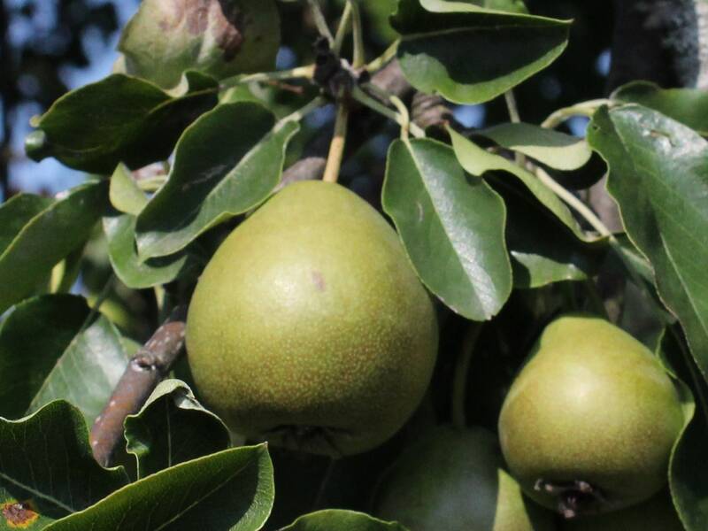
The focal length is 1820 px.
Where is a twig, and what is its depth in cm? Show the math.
Location: (136, 386)
Endpoints: (94, 457), (184, 308)
Apparent span = √((184 − 94)² + (457 − 308)²) = 174 px
Actual span ≈ 4.7 cm
Depth = focal length × actual span / apparent span = 1820 × 4.7 / 174 = 49.2 cm
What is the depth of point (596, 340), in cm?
48.7
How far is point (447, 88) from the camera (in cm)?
52.5
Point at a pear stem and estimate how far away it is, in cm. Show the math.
Location: (463, 374)
Endpoints: (455, 426), (472, 323)
Apparent span = √((472 − 455)² + (426 − 323)²) = 104 px
Actual span ≈ 3.1 cm
Depth = focal length × actual span / apparent span = 1820 × 3.1 / 104 = 54.2 cm
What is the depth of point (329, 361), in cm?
45.5
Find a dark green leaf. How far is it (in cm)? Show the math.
Location: (118, 122)
Endpoints: (26, 145), (215, 99)
Apparent span = √((215 − 26)² + (145 − 99)²) = 195 px
Actual span ≈ 5.7 cm
Depth = focal length × actual span / apparent span = 1820 × 5.7 / 195 = 53.2 cm
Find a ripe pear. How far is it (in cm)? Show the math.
Location: (313, 325)
Endpoints: (297, 184), (327, 452)
Apparent span = √((327 − 297)² + (452 − 184)²) = 270 px
Actual span ≈ 6.9 cm
Depth = focal length × actual span / apparent span = 1820 × 6.9 / 270 = 46.5 cm
